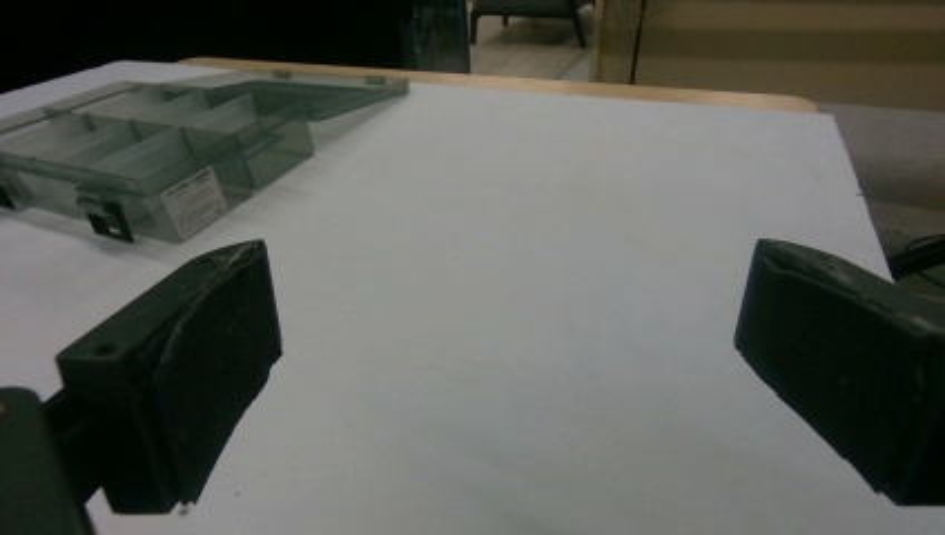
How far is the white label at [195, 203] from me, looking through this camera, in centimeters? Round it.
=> 27 centimeters
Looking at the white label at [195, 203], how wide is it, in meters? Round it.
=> 0.03 meters
